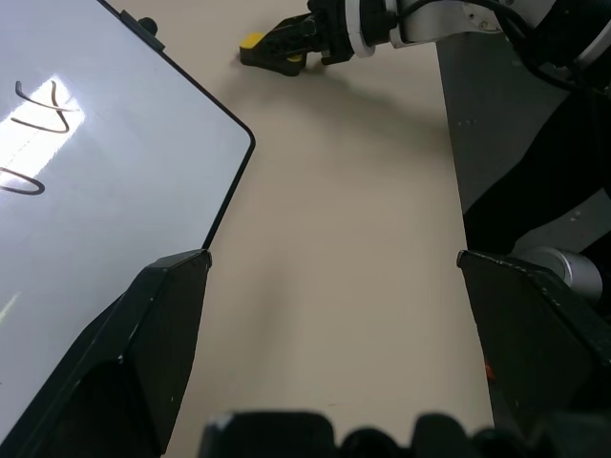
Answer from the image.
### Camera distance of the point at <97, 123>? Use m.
The camera is 0.21 m from the point at <97, 123>.

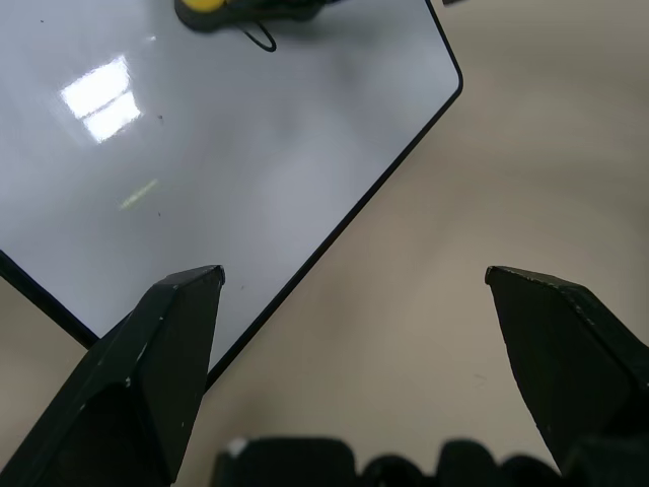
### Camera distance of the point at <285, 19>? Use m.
The camera is 0.19 m from the point at <285, 19>.

